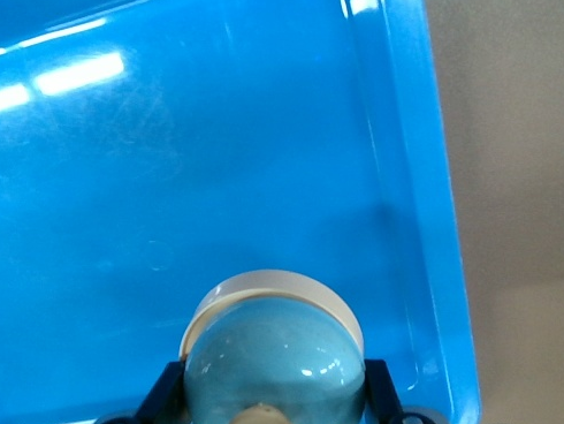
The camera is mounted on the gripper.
- camera range to the spot at (28,360): 25.3cm
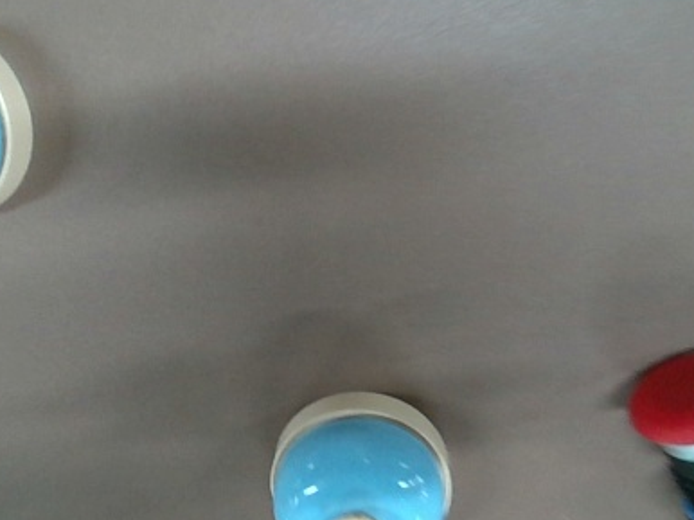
- camera range to the spot at (277,195): 22.5cm
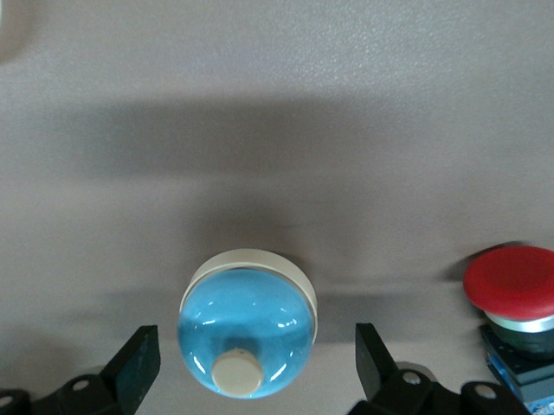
- camera range to the bell @ (247,332): 12.8cm
